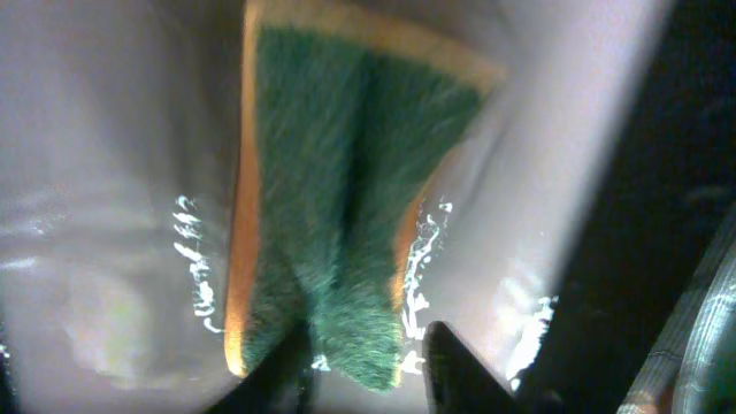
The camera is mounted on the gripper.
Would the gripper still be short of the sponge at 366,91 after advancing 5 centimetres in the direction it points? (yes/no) No.
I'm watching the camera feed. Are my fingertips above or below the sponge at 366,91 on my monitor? Below.
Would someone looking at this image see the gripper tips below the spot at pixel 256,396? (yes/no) No.
